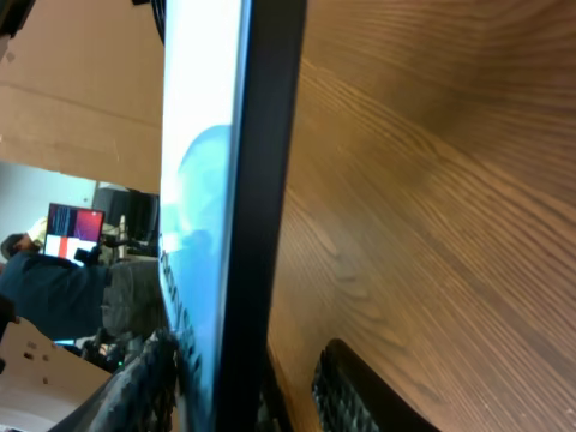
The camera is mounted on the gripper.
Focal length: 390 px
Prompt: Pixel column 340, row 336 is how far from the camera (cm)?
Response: 41.5

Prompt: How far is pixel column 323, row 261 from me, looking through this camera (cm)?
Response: 46.8

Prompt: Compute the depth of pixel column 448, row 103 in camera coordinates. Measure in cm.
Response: 35.1

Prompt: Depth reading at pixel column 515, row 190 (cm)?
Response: 28.5

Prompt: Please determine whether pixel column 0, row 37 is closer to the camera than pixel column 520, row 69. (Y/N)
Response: Y

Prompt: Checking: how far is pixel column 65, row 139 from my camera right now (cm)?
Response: 68.6

